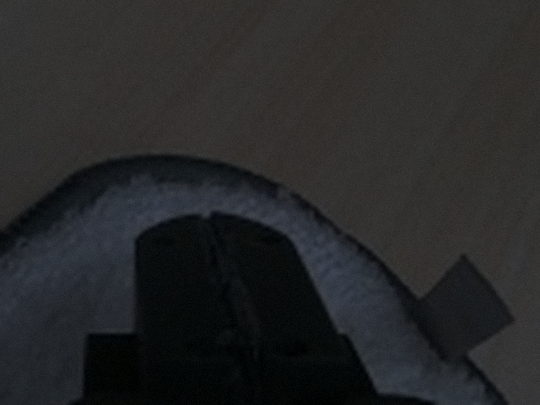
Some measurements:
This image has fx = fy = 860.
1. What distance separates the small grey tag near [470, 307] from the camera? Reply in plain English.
I'd say 0.12 m.
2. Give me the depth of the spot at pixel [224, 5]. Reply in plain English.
The depth is 0.17 m.
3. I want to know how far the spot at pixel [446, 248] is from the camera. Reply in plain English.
Its depth is about 0.16 m.
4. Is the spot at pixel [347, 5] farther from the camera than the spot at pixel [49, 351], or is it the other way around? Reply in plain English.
The spot at pixel [347, 5] is deeper.
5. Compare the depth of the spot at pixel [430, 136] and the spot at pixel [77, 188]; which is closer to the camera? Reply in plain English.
The spot at pixel [77, 188] is closer to the camera.
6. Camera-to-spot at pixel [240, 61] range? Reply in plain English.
Its depth is about 0.17 m.
